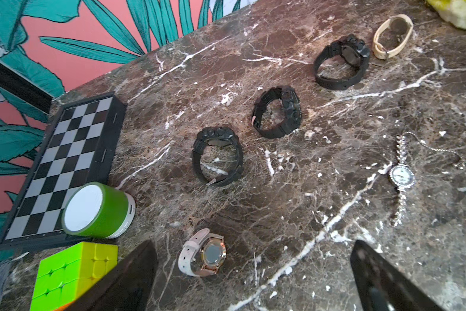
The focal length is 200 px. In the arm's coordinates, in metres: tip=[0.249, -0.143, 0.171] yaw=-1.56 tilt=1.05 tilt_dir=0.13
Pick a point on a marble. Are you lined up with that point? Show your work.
Marble: at (458, 89)
Going straight down, the gripper lands at: (281, 263)
Offset right in the picture ≈ 0.260 m
Offset up in the picture ≈ 0.189 m
Picture right, in the arm's axes = (cos(yaw), sin(yaw)) = (cos(-1.56), sin(-1.56)) = (0.011, -1.000)
Picture up, in the arm's axes = (-sin(yaw), cos(yaw)) = (1.000, 0.011)
Move = offset right × picture right + offset up × picture up = 0.260 × (0.011, -1.000) + 0.189 × (1.000, 0.011) = (0.192, -0.258) m
Target = tip + move = (0.249, -0.143) + (0.192, -0.258) = (0.441, -0.401) m
Length of the move = √(0.192² + (-0.258)²) = 0.322 m
Lined up (within 0.02 m)? 0.322 ≥ 0.02, so no
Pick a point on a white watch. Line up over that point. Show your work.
White watch: at (210, 259)
Going straight down, the gripper lands at: (281, 263)
Offset right in the picture ≈ -0.085 m
Offset up in the picture ≈ 0.004 m
Picture right, in the arm's axes = (cos(yaw), sin(yaw)) = (cos(-1.56), sin(-1.56)) = (0.011, -1.000)
Picture up, in the arm's axes = (-sin(yaw), cos(yaw)) = (1.000, 0.011)
Move = offset right × picture right + offset up × picture up = -0.085 × (0.011, -1.000) + 0.004 × (1.000, 0.011) = (0.003, 0.085) m
Target = tip + move = (0.249, -0.143) + (0.003, 0.085) = (0.252, -0.058) m
Length of the move = √(0.003² + 0.085²) = 0.085 m
Already lined up (within 0.02 m)? 0.085 ≥ 0.02, so no
